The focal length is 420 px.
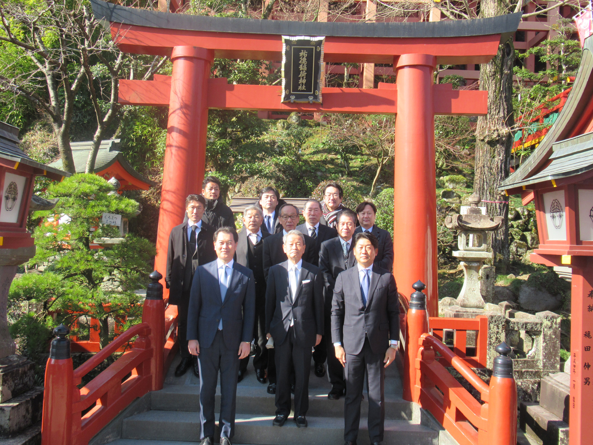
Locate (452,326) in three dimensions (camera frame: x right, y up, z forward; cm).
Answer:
(182, -121, 488)

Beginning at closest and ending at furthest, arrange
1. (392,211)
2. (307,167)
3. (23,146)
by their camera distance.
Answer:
1. (392,211)
2. (23,146)
3. (307,167)

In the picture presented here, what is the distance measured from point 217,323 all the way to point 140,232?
36.2ft

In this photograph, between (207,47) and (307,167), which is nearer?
(207,47)

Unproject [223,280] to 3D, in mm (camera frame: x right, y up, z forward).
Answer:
(-577, -456, 3297)

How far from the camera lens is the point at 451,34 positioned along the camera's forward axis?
5613 mm

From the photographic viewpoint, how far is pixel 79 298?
4.21 metres

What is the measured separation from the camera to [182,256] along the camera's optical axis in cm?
399

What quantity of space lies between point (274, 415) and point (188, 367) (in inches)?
40.9

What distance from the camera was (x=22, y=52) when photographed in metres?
10.2

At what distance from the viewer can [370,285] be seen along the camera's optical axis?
327 cm

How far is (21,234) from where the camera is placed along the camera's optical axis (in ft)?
11.3

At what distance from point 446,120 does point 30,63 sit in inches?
554

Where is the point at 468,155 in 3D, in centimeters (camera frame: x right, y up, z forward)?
(668, 260, 1620)

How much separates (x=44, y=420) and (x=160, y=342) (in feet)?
3.74

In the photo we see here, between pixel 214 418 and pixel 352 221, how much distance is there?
200cm

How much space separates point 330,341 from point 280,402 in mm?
681

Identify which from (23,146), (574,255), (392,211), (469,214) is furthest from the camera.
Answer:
(23,146)

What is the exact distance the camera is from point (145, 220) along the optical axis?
13414 millimetres

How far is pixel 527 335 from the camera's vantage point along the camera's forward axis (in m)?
5.32

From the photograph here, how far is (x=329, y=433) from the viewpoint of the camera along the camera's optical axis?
135 inches

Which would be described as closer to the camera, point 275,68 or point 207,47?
point 207,47

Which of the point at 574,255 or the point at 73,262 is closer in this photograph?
the point at 574,255
